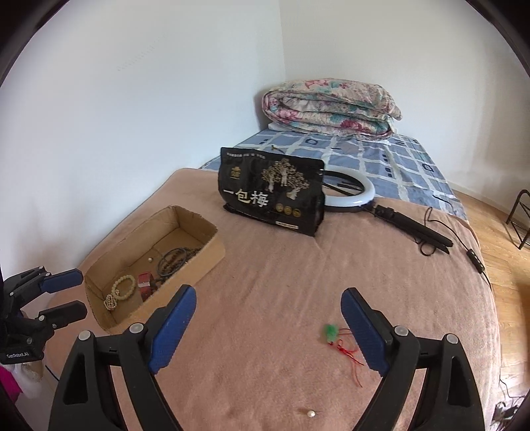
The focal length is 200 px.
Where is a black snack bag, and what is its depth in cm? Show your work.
Location: (269, 187)
Edges: (266, 222), (276, 153)
Span in pixels = sqrt((276 - 266)**2 + (222 - 153)**2) = 70 px
Physical span ~ 14.3 cm
Distance from the camera = focal length * physical span / span in pixels = 200 * 14.3 / 70 = 40.9 cm
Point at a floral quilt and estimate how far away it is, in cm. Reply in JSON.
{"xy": [343, 108], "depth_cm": 85.8}
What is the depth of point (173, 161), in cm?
64.6
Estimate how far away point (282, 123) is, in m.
1.031
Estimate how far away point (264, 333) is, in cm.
26.0
